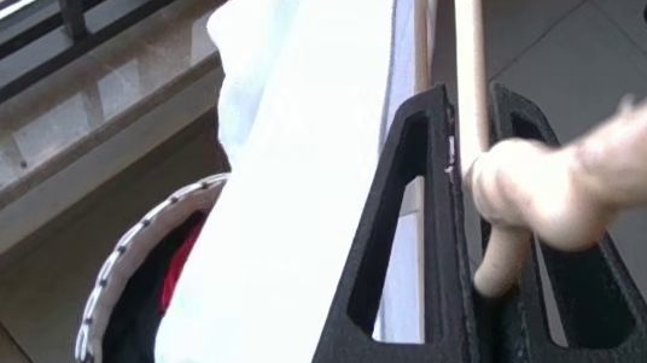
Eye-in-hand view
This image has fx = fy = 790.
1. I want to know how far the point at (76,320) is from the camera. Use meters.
0.937 m from the camera.
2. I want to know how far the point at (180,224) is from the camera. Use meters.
0.811 m from the camera.
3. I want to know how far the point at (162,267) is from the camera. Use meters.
0.804 m from the camera.
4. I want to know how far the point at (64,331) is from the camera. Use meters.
0.938 m from the camera.
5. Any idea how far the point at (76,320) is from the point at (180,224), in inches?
8.6 in
